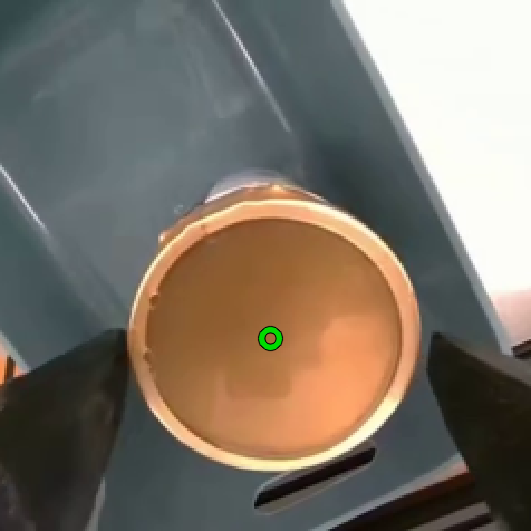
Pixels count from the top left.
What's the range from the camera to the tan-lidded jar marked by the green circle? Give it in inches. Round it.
4 inches.

